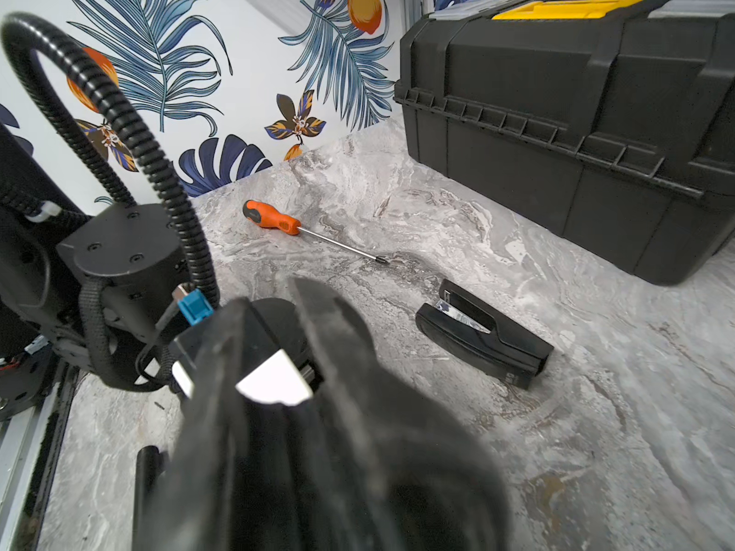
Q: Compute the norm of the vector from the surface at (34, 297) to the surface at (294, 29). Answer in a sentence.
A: Going straight from the surface at (34, 297) to the surface at (294, 29) covers 63 centimetres.
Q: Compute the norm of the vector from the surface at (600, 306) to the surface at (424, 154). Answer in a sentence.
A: Going straight from the surface at (600, 306) to the surface at (424, 154) covers 32 centimetres.
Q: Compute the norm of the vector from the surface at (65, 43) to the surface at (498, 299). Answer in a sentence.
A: Going straight from the surface at (65, 43) to the surface at (498, 299) covers 33 centimetres.
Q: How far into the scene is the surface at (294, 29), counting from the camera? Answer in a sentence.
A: The surface at (294, 29) sits 60 centimetres from the camera.
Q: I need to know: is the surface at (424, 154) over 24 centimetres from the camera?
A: yes
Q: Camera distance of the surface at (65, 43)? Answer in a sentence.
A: In this image, the depth of the surface at (65, 43) is roughly 10 centimetres.
